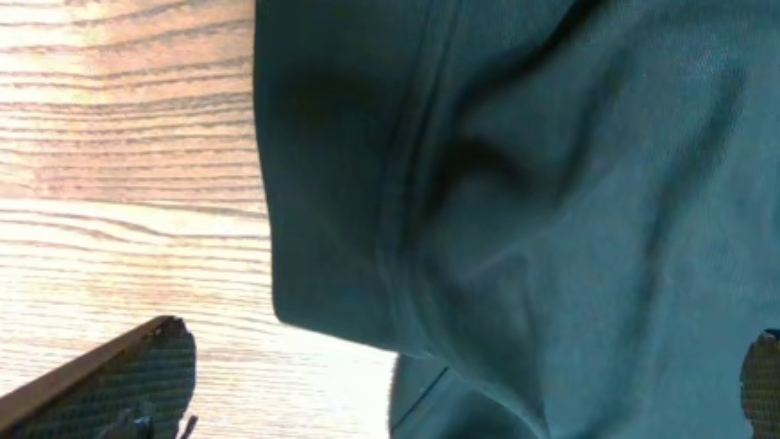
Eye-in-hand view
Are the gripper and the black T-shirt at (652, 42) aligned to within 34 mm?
No

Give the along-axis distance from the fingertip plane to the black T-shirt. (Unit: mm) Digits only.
112

